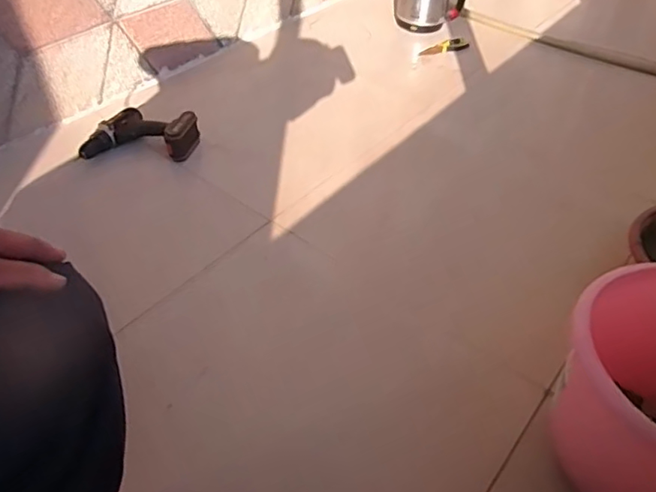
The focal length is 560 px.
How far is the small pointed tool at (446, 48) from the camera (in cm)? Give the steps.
Opposite edges: (418, 53), (469, 44)
Real size across the view ≈ 15.5 cm
Size in the image = √((469 - 418)² + (53 - 44)²) = 52 px
Depth = focal length × real size / size in the image = 560 × 15.5 / 52 = 166.9 cm
